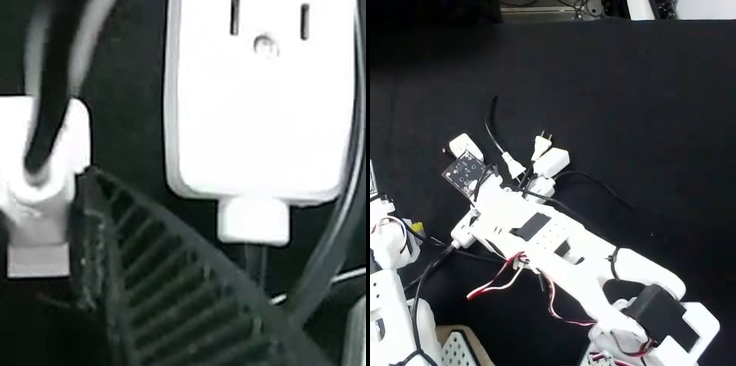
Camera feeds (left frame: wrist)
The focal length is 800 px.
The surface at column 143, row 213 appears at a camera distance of 12 cm.
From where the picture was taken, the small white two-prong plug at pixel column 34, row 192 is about 12 cm away.
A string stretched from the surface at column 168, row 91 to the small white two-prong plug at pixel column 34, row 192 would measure 3 cm.
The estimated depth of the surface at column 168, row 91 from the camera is 13 cm.
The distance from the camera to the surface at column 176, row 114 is 12 cm.
